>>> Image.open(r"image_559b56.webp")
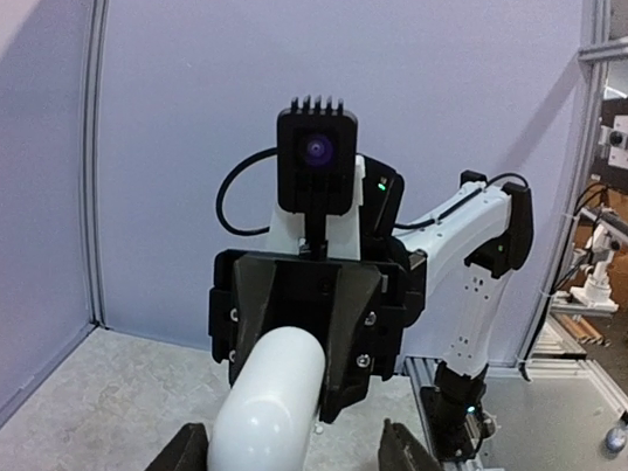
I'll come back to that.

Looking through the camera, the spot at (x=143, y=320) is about 0.862 m away.
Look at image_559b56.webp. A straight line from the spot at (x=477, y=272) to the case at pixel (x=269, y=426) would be 0.491 m long.
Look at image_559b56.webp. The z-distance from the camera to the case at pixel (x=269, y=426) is 0.085 m.
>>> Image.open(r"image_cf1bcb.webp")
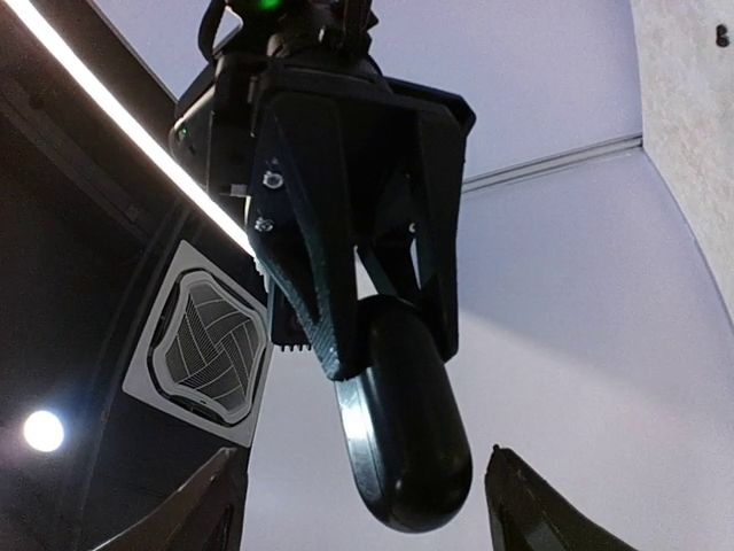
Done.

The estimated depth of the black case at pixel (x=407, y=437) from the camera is 0.082 m.
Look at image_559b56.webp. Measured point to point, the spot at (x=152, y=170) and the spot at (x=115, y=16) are 0.345 m apart.
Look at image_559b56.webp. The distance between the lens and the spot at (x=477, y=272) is 0.516 m.
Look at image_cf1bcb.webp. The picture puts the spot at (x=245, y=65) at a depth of 0.115 m.
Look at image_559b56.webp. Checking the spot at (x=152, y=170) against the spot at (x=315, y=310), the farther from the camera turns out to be the spot at (x=152, y=170).
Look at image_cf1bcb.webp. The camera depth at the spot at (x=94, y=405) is 1.546 m.
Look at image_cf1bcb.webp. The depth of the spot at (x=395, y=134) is 0.132 m.
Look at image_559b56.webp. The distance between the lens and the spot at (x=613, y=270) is 3.103 m.
